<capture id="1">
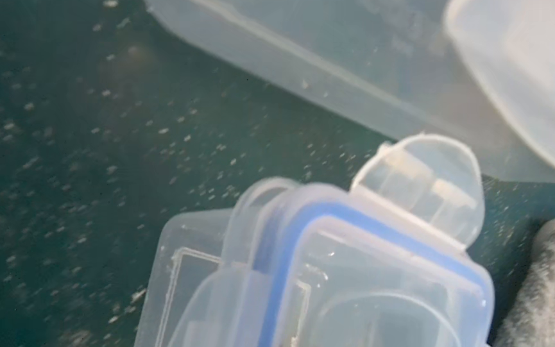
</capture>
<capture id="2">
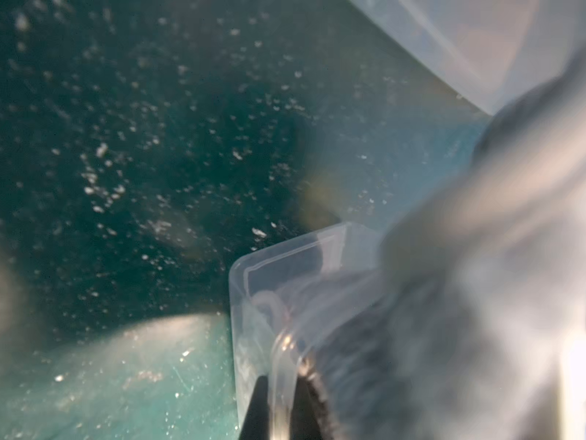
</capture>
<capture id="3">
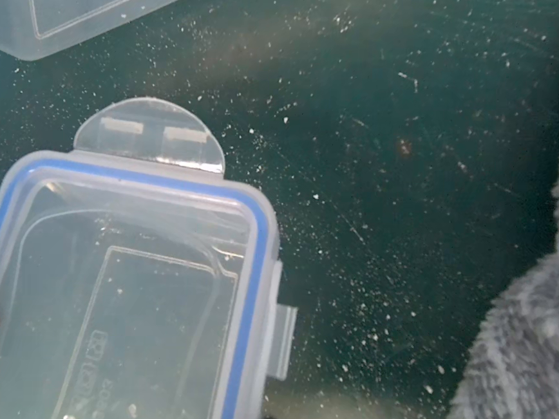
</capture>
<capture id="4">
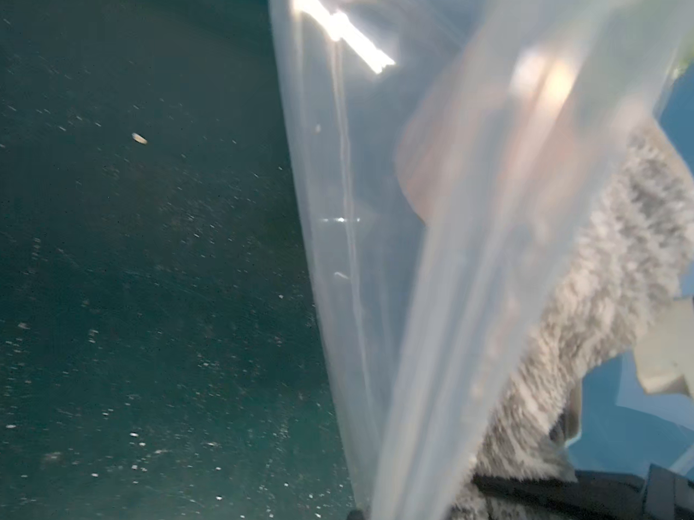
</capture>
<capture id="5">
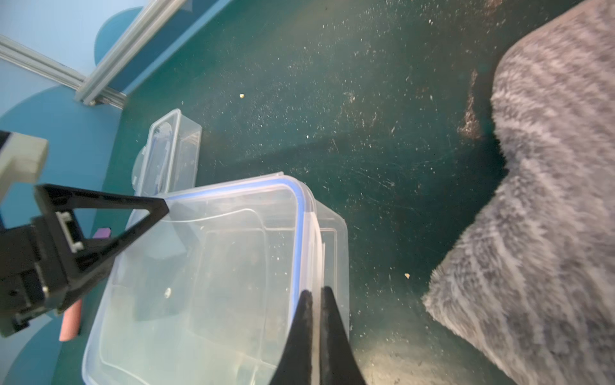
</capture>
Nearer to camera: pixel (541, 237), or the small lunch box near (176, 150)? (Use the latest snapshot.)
Pixel (541, 237)

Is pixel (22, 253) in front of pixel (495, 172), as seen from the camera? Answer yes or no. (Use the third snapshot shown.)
Yes

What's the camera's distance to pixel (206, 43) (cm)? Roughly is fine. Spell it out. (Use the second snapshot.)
Seven centimetres

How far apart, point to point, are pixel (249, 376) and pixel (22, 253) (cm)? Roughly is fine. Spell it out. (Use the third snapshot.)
Eight centimetres

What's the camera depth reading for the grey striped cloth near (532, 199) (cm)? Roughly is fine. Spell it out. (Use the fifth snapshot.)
Ten centimetres

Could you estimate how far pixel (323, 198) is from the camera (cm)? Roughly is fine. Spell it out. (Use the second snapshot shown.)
Twelve centimetres

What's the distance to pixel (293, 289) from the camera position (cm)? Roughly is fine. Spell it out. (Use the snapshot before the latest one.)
Thirty-three centimetres

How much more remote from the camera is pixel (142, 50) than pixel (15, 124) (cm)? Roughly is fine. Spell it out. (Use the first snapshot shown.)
Two centimetres

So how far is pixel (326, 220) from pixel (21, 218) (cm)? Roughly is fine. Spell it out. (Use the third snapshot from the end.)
Ten centimetres

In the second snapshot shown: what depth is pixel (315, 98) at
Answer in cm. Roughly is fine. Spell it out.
Nine centimetres

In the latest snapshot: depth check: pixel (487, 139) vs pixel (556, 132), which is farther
Pixel (487, 139)

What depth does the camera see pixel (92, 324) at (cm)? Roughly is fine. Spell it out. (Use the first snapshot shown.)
Ten centimetres

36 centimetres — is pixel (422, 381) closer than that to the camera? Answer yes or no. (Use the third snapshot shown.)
Yes

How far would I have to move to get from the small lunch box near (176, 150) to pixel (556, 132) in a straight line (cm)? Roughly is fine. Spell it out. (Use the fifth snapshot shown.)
Thirty-nine centimetres

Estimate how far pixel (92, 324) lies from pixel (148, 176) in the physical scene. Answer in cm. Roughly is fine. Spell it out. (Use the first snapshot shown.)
Four centimetres

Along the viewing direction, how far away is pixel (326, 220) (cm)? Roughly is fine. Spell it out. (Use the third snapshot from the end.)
Seventeen centimetres

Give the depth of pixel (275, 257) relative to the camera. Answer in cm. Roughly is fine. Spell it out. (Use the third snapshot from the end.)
Eleven centimetres

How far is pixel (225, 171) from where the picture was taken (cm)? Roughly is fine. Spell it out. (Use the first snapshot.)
Thirteen centimetres

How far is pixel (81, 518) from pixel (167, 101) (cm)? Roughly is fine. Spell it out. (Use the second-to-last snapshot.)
Twenty-eight centimetres

